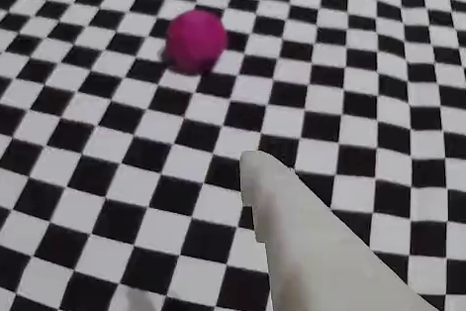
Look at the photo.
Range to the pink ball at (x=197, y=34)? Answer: 29 cm, roughly.
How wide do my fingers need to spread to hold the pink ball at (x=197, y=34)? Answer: The pink ball at (x=197, y=34): about 3 cm.
